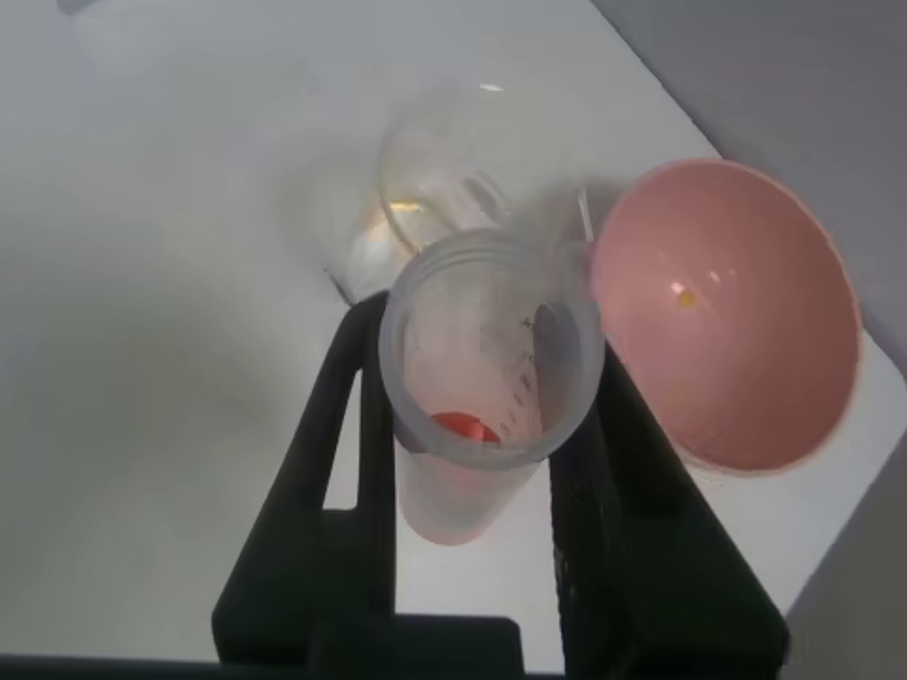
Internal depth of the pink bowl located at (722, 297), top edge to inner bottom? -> 6.5 centimeters
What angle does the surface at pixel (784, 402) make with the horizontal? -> 72 deg
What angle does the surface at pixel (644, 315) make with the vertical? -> 86 deg
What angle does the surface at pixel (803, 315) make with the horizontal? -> 70 deg
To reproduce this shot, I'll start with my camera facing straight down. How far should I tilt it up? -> 22 deg
